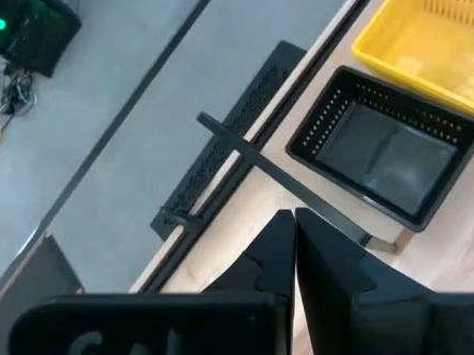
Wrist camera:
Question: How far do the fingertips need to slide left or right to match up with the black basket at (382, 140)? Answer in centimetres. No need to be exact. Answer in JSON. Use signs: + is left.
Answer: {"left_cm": -13}

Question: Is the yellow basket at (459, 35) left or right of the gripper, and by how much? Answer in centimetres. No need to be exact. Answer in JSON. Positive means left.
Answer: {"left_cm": -21}

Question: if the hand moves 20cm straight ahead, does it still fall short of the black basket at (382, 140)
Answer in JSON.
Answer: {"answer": true}

